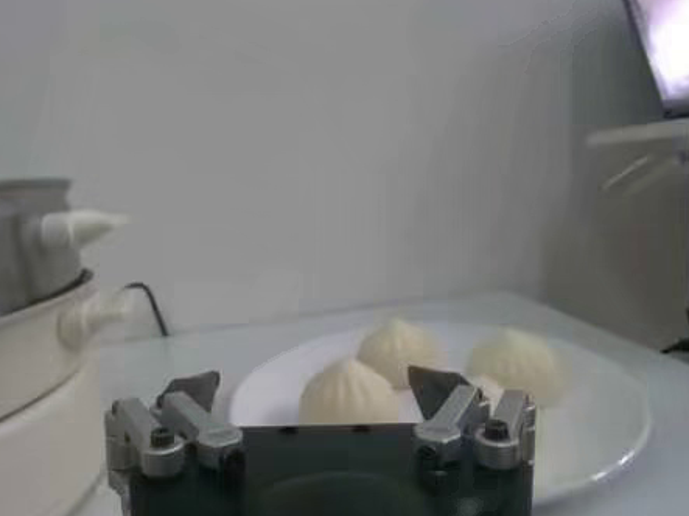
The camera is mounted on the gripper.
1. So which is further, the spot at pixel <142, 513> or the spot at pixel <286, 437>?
The spot at pixel <286, 437>
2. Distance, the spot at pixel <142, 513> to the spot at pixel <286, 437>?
46 mm
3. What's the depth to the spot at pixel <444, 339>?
575 mm
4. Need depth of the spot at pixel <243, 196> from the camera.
734 mm
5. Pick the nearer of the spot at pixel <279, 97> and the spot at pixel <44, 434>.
The spot at pixel <44, 434>
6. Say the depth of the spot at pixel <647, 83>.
883 mm
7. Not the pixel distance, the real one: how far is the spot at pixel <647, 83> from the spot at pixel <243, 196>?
686 mm
